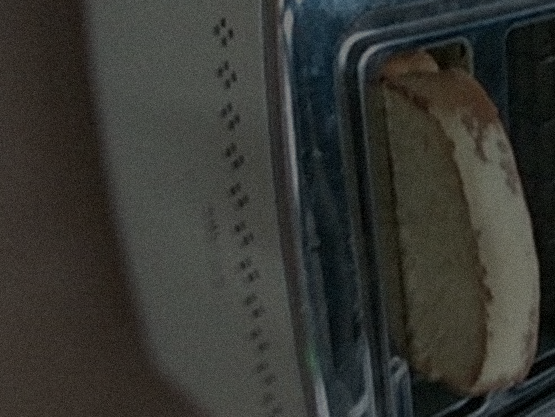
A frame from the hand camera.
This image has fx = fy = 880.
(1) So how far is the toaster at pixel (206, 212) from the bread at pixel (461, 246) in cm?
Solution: About 10.0 cm
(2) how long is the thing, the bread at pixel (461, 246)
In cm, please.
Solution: About 10.0 cm
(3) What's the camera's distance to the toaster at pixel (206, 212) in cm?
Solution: About 30.6 cm
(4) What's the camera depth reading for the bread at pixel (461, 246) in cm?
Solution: About 25.3 cm
